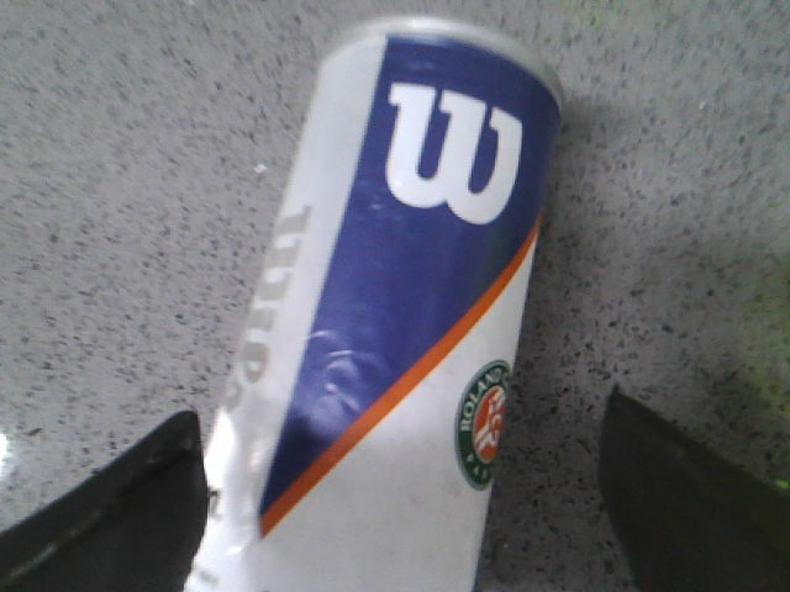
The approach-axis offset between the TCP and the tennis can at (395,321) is 1.0 inches.
